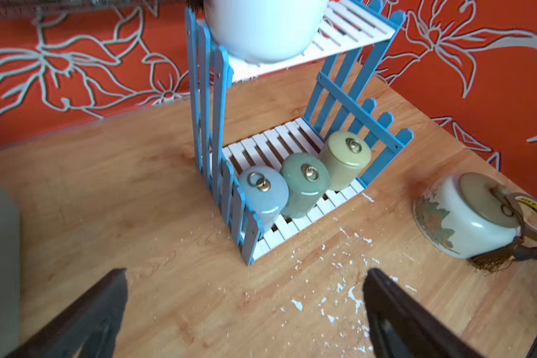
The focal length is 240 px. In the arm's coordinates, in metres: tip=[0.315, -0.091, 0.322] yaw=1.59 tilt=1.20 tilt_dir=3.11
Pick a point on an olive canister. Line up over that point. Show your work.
Olive canister: at (303, 169)
Going straight down, the gripper lands at: (216, 342)
Gap right in the picture ~ 0.119 m
Gap up in the picture ~ 0.196 m
Picture right, in the arm's axes = (cos(yaw), sin(yaw)) = (cos(1.59), sin(1.59)) = (-0.019, 1.000)
Picture up, in the arm's axes = (-sin(yaw), cos(yaw)) = (-1.000, -0.019)
Move = gap right * picture right + gap up * picture up = 0.119 * (-0.019, 1.000) + 0.196 * (-1.000, -0.019) = (-0.198, 0.115) m
Goal = tip + move = (0.315, -0.091) + (-0.198, 0.115) = (0.117, 0.024) m
Distance to move = sqrt((-0.198)**2 + 0.115**2) = 0.229 m
Lined up already (within 0.02 m)? 0.229 >= 0.02, so no
